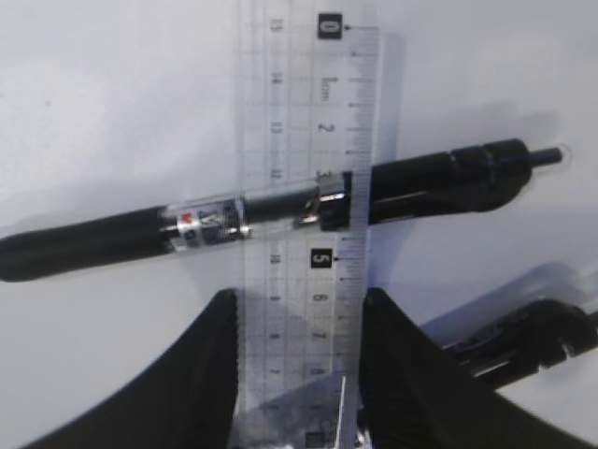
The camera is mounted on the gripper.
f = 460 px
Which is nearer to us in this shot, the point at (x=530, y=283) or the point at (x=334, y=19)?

The point at (x=334, y=19)

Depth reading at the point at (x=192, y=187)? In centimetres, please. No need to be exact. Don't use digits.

Eleven centimetres

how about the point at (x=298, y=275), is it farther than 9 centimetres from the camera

Yes

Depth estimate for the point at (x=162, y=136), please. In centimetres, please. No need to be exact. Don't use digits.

Eleven centimetres

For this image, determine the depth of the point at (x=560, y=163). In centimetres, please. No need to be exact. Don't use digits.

Twelve centimetres

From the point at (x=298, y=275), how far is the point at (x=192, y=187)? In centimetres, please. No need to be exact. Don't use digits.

Three centimetres

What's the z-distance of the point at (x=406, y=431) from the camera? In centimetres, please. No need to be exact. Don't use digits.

Seven centimetres

